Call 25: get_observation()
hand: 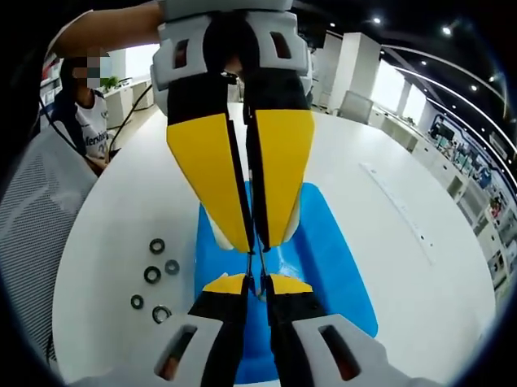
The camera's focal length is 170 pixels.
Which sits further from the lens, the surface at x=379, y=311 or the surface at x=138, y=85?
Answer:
surface at x=138, y=85
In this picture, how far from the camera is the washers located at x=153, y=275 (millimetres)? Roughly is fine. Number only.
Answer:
132
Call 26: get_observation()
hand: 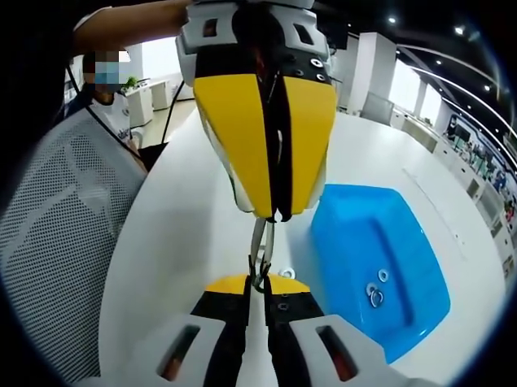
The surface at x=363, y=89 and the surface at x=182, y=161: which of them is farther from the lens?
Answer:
surface at x=363, y=89
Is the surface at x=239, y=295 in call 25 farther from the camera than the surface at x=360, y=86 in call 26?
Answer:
no
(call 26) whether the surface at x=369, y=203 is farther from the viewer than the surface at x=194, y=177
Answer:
no
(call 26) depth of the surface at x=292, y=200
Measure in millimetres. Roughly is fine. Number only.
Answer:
52
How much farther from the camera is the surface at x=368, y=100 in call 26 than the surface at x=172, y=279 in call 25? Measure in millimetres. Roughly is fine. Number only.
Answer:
1652
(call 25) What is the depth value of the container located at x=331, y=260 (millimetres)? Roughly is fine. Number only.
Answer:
131
